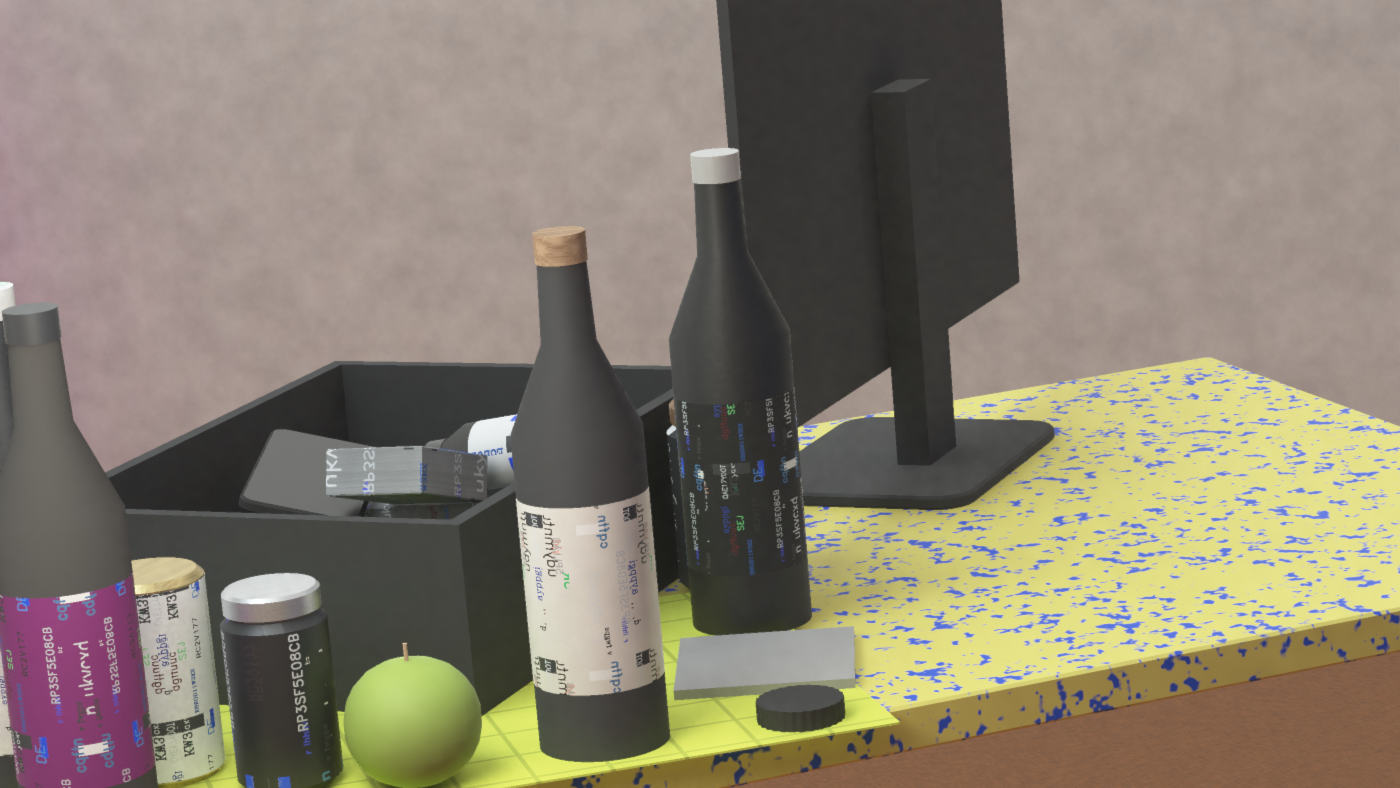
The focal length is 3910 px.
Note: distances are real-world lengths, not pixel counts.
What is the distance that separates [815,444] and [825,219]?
0.261 meters

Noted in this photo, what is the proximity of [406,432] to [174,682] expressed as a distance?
0.549 meters

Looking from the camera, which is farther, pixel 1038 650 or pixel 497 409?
pixel 497 409

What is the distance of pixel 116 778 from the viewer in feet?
6.978

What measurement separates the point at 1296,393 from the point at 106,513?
3.767 feet

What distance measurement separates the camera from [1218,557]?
2.536m

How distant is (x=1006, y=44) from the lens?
213.18 inches

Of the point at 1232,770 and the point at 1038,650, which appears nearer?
the point at 1038,650

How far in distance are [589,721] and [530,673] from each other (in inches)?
6.76

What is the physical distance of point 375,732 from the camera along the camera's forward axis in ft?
7.133

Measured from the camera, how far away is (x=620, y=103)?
5495mm

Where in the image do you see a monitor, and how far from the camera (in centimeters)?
(879, 226), 276.5 centimeters

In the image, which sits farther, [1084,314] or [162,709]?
[1084,314]

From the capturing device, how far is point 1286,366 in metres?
5.476

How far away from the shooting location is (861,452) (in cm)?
284.5

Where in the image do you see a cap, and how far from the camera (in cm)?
(800, 708), 225.2 cm

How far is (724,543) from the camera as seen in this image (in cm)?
243.1

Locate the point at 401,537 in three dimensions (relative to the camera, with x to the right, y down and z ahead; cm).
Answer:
(-17.7, 8.5, 231.3)

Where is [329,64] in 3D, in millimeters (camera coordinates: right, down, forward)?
(-524, -466, 5529)
